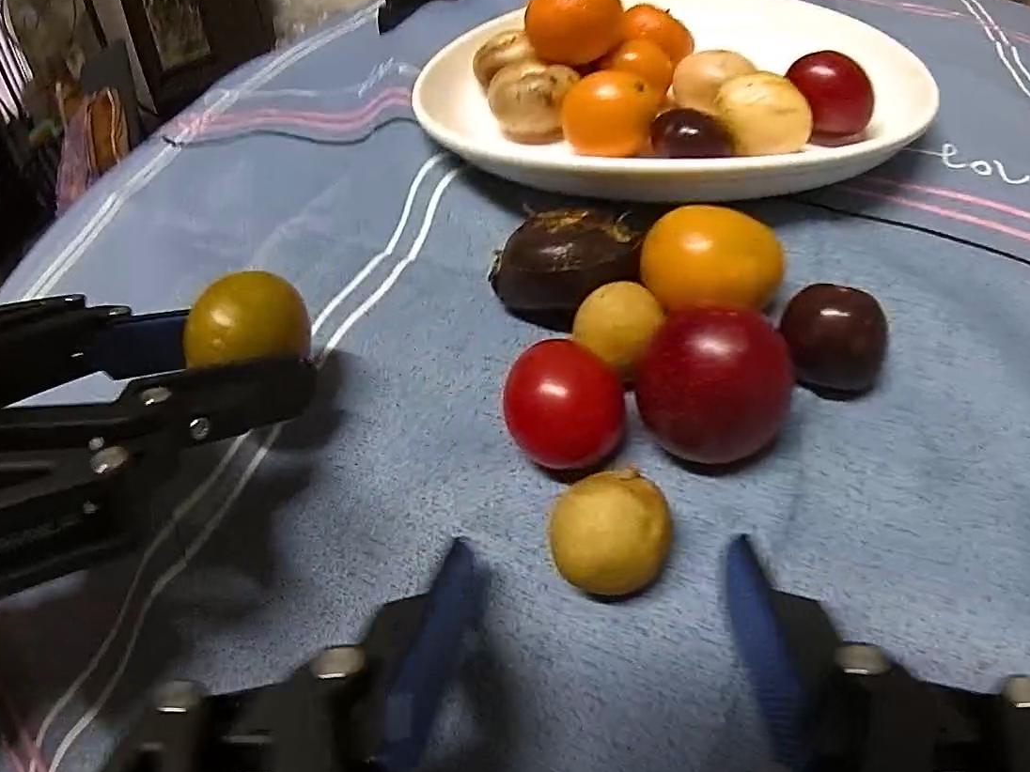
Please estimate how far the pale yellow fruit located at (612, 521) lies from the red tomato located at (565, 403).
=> around 0.03 metres
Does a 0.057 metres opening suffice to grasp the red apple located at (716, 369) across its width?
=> yes
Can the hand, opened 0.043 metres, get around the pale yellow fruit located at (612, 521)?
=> yes
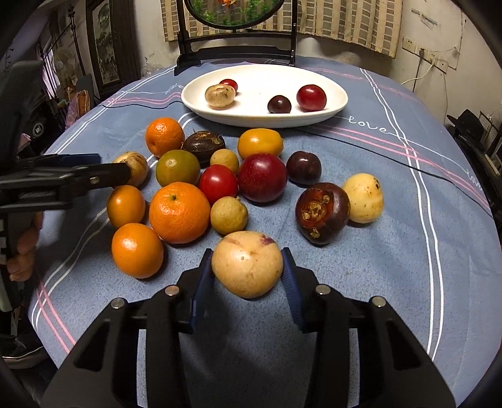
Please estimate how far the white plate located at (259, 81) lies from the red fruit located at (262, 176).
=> around 0.29 metres
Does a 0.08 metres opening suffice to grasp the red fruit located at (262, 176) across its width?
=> yes
